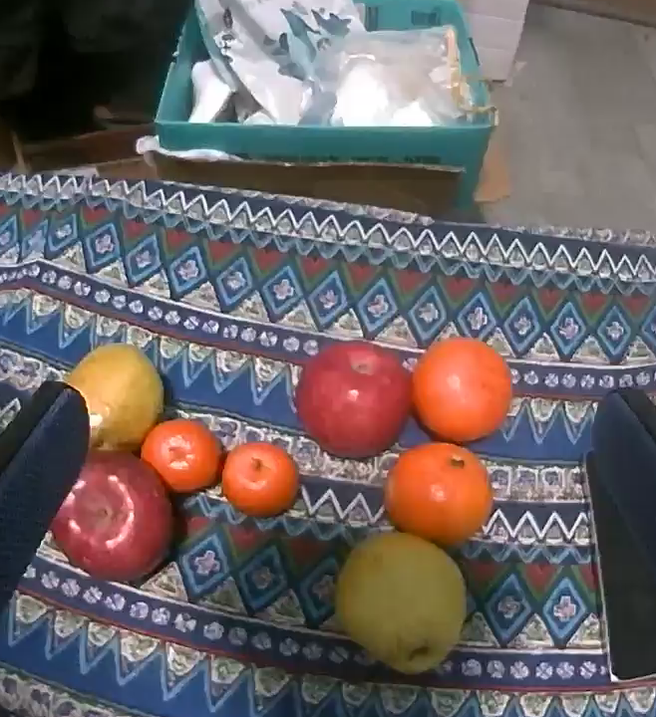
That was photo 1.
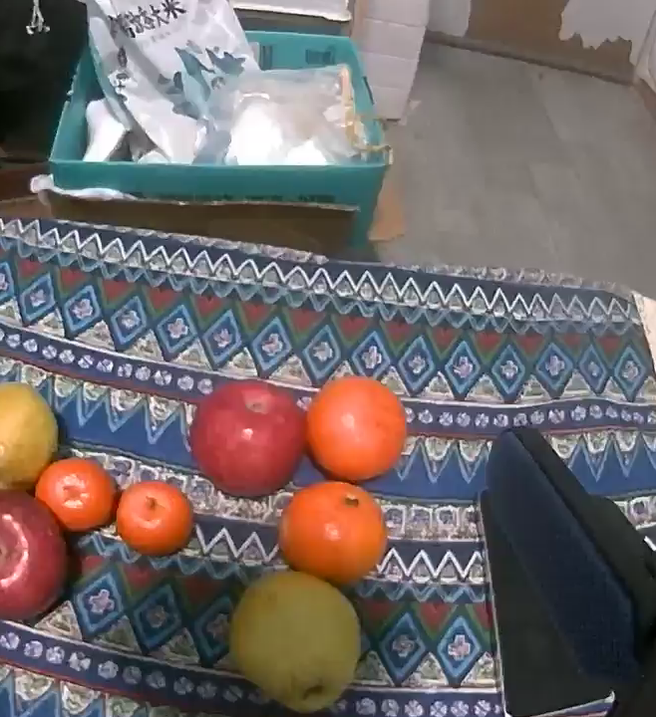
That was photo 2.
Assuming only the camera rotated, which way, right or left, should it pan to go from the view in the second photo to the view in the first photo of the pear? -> left
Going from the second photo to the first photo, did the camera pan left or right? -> left
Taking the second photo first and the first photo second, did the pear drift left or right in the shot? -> right
